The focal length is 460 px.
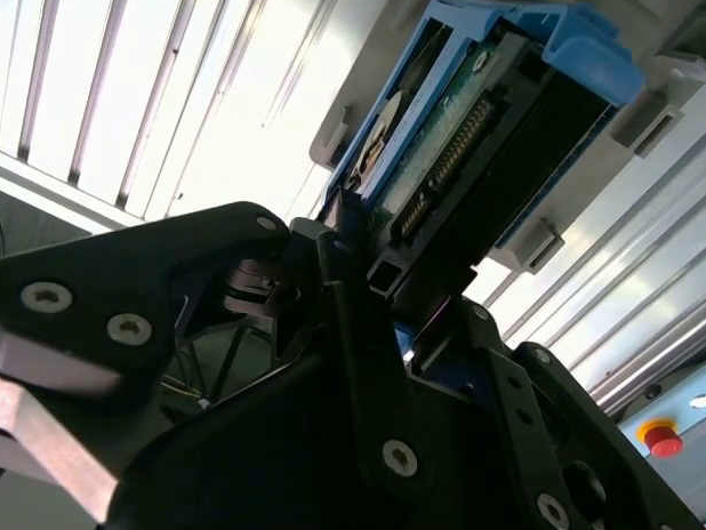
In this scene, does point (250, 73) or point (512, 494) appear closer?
point (512, 494)

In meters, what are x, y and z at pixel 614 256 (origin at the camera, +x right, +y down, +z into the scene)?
(0.222, -0.007, 0.381)

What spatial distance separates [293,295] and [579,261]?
34.3 centimetres

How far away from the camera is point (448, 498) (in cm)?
6.9

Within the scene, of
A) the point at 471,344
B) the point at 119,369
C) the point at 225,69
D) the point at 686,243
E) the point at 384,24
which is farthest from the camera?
the point at 686,243

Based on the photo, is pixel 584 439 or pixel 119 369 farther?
pixel 584 439

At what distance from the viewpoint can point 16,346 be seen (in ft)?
0.20

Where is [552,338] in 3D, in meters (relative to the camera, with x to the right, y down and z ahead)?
(0.192, 0.071, 0.434)

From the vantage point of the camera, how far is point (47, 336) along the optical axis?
6.1cm

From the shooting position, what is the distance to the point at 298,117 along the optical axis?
1.092 ft

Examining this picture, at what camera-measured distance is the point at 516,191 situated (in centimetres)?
10.7

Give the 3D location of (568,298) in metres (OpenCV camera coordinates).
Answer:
(0.194, 0.030, 0.406)

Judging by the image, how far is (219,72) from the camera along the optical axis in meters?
0.32

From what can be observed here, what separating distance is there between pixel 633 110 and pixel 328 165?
21.4cm

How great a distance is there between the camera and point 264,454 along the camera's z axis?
64mm

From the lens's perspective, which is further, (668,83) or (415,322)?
(668,83)

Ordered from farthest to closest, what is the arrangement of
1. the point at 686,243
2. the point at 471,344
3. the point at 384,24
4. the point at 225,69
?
the point at 686,243 → the point at 225,69 → the point at 384,24 → the point at 471,344

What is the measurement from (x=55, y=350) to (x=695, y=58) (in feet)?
1.12

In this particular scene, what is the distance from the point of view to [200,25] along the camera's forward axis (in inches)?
11.96

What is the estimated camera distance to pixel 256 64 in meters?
0.32

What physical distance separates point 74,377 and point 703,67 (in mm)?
341

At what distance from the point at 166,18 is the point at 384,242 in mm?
276
